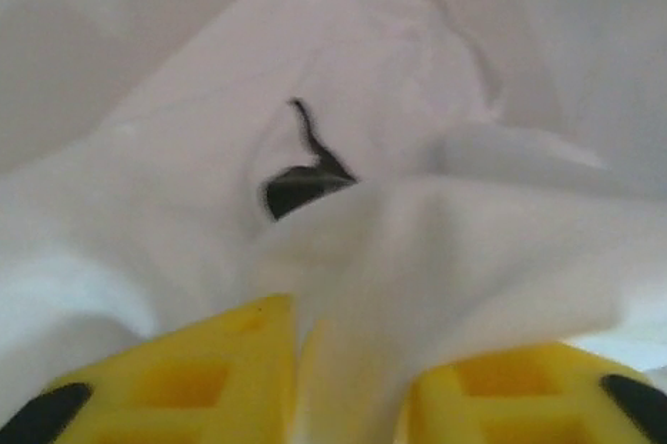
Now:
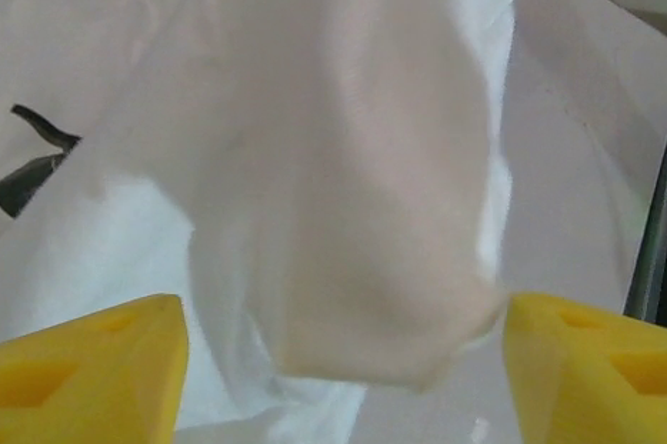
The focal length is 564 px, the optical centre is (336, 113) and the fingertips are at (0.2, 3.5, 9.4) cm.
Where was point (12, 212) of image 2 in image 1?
[274, 216]
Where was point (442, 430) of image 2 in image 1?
out of view
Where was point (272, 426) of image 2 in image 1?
out of view
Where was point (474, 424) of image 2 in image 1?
out of view
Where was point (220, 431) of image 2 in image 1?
out of view
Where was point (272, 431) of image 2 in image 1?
out of view
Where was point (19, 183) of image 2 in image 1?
[286, 191]
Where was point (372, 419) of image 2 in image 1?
out of view
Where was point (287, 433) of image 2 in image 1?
out of view
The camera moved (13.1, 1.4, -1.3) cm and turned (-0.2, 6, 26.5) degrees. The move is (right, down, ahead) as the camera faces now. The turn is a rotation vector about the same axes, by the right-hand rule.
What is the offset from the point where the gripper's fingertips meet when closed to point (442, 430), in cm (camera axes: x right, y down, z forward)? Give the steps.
Match in image 1: out of view, so can't triangulate
Depth ≈ 30.1 cm
Right of the camera ≈ 5.7 cm
Down from the camera ≈ 17.1 cm
Offset = (right, down, depth) - fingertips = (5.7, 17.1, 30.1) - (0.2, 3.5, 9.4) = (5.5, 13.6, 20.7) cm
Between the fingers? no
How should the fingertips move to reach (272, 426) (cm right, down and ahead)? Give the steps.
Match in image 1: out of view, so can't triangulate
Depth ≈ 26.2 cm
Right of the camera ≈ -3.0 cm
Down from the camera ≈ 14.7 cm
Offset = (right, down, depth) - fingertips = (-3.0, 14.7, 26.2) - (0.2, 3.5, 9.4) = (-3.2, 11.2, 16.8) cm
Between the fingers? no
